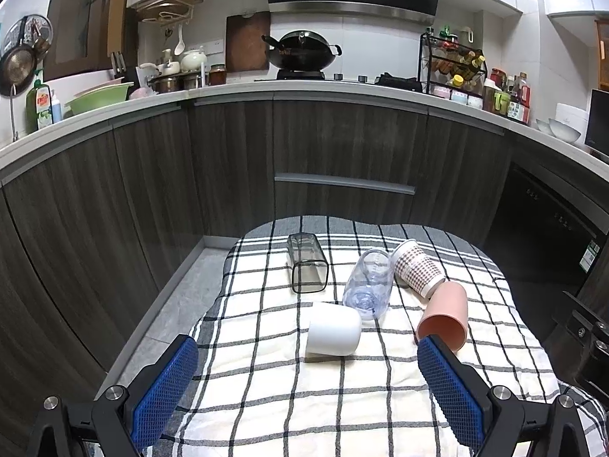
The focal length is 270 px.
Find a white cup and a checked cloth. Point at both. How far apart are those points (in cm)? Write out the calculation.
White cup: pixel (336, 326), depth ≈ 31.1 cm
Checked cloth: pixel (275, 437), depth ≈ 24.7 cm
Offset in the image plane ≈ 13.6 cm
Depth offset = 31.1 − 24.7 = 6.4 cm
Straight-line distance = √(offset in the image plane² + depth offset²) = √(13.6² + 6.4²) = 15.0 cm
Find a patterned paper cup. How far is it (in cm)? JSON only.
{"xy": [413, 265], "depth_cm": 42.8}
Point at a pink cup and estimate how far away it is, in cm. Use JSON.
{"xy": [442, 314], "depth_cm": 31.1}
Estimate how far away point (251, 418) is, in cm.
26.4
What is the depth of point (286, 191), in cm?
111.1
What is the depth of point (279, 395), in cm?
29.1
